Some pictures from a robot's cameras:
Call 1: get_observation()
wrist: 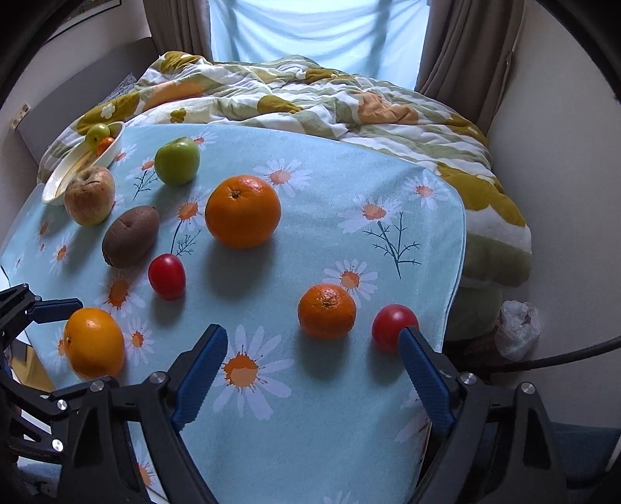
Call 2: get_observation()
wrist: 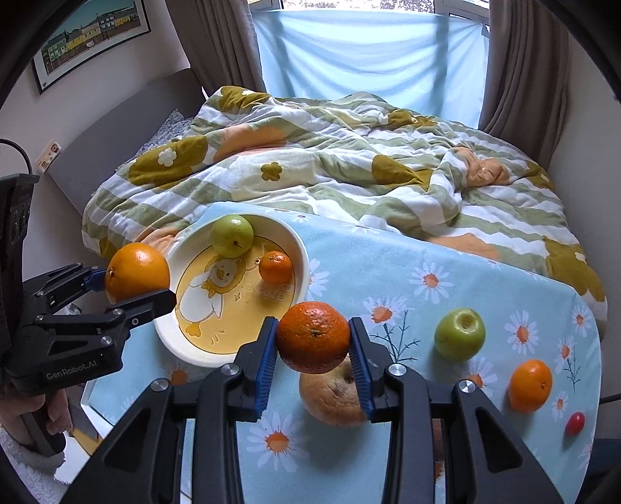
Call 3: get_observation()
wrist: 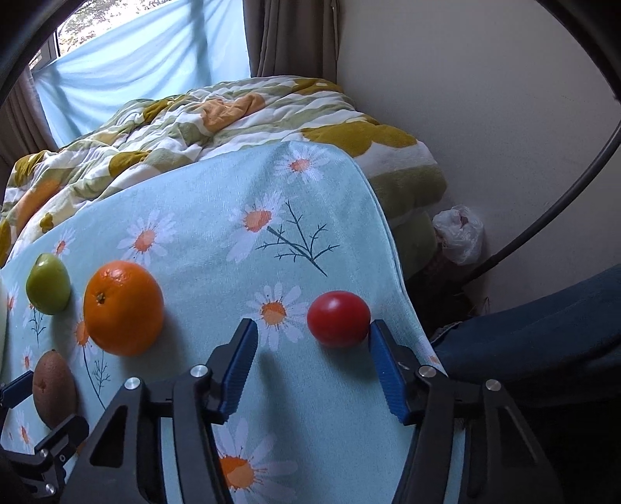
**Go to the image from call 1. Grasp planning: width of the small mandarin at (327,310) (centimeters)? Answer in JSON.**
{"result_cm": 3.5}

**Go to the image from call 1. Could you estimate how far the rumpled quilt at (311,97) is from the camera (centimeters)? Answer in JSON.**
{"result_cm": 71.5}

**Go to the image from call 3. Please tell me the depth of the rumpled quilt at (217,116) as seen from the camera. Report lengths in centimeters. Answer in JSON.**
{"result_cm": 57.0}

